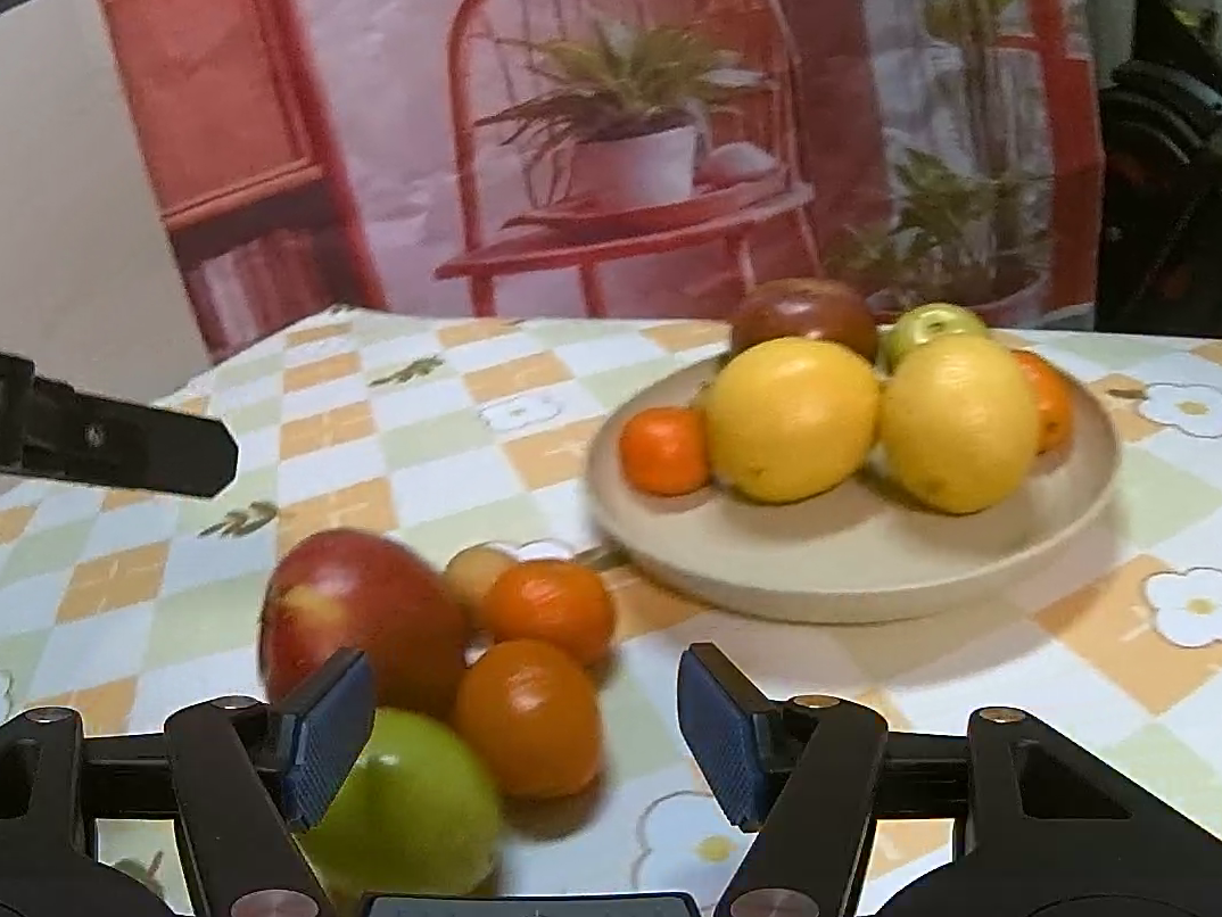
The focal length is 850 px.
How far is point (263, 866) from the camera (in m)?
0.06
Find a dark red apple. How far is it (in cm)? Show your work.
Position in the image: (347, 589)
Edges: (263, 609), (469, 632)
Size in the image = √((469 − 263)² + (632 − 609)²) = 207 px
True size ≈ 5.6 cm
Depth = focal length × true size / size in the image = 850 × 5.6 / 207 = 23.0 cm
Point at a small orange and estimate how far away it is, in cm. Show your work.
Position in the image: (555, 604)
Edges: (490, 588), (614, 622)
Size in the image = √((614 − 490)² + (622 − 588)²) = 129 px
True size ≈ 3.7 cm
Depth = focal length × true size / size in the image = 850 × 3.7 / 129 = 24.4 cm
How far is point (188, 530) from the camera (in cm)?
39.3
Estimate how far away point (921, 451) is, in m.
0.25
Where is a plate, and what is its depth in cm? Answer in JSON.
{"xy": [859, 553], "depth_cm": 25.9}
